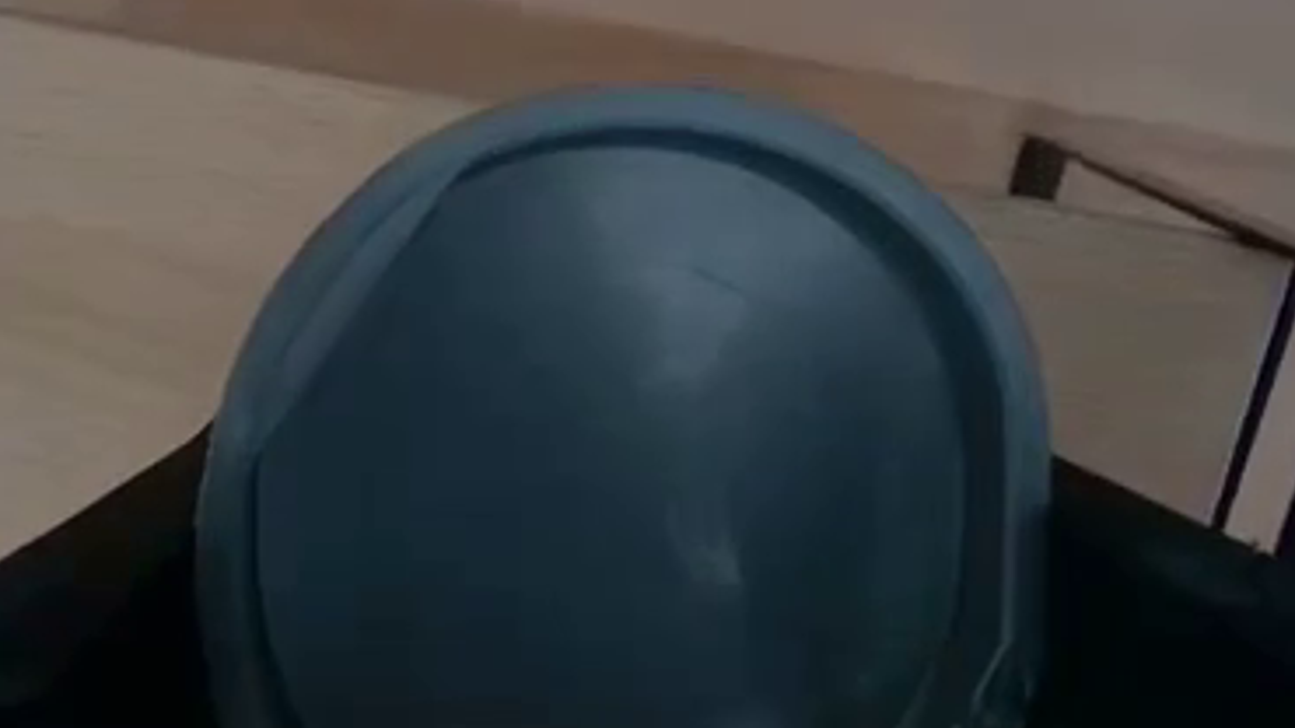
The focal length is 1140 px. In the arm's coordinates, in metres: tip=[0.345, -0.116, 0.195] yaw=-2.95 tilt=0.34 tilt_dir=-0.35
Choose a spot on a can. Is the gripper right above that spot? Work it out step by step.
Can: pixel (624, 491)
Spot straight below the gripper: (633, 469)
Gap right in the picture ≈ 0.003 m
Gap up in the picture ≈ 0.006 m
Picture right, in the arm's axes = (cos(yaw), sin(yaw)) = (cos(-2.95), sin(-2.95)) = (-0.982, -0.190)
Picture up, in the arm's axes = (-sin(yaw), cos(yaw)) = (0.190, -0.982)
Move = gap right · picture right + gap up · picture up = 0.003 · (-0.982, -0.190) + 0.006 · (0.190, -0.982) = (-0.002, -0.006) m
New position = tip + move = (0.345, -0.116) + (-0.002, -0.006) = (0.343, -0.122) m
Length of the move = √((-0.002)² + (-0.006)²) = 0.006 m
Lined up (within 0.02 m)? 0.006 < 0.02, so yes
